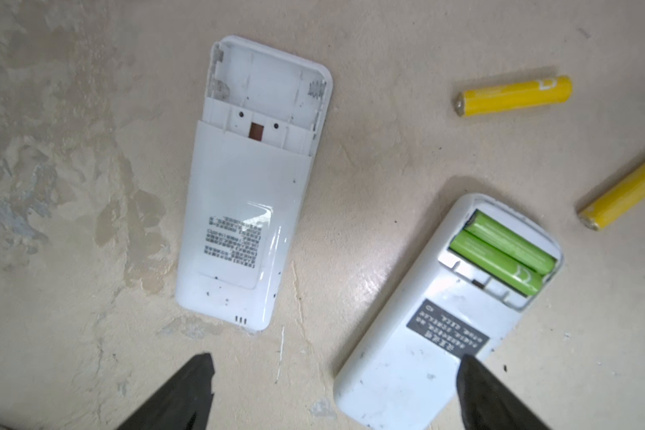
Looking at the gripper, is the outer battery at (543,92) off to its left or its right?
Right
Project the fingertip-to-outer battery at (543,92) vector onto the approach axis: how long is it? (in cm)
6.1 cm
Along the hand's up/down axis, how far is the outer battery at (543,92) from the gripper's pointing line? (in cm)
7.6 cm up
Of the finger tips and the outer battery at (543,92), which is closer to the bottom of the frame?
The finger tips
